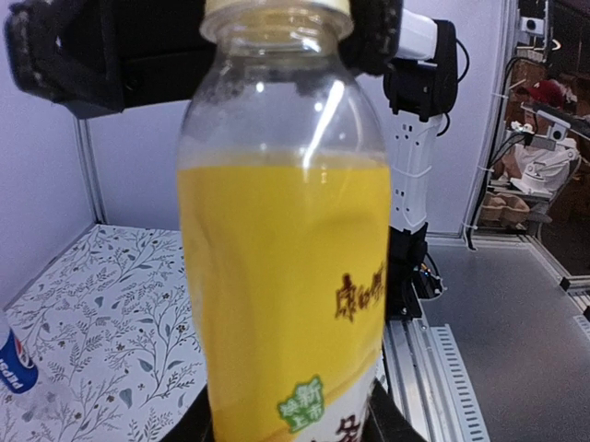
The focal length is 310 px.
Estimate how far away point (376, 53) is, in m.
0.064
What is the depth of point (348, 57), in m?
0.072
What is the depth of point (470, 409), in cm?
33.3
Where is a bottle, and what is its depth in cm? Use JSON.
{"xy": [286, 186], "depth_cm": 4.4}
